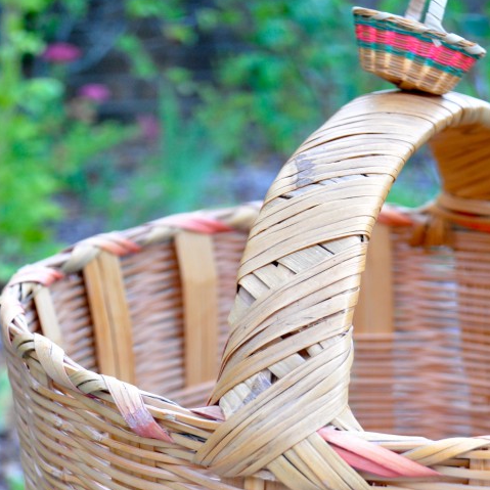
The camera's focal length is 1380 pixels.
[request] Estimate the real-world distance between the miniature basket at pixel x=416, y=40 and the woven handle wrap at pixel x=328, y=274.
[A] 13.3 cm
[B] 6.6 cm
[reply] [A]
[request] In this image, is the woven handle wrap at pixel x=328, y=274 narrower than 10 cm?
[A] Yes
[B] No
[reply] [A]
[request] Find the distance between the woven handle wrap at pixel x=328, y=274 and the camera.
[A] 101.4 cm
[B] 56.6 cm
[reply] [B]
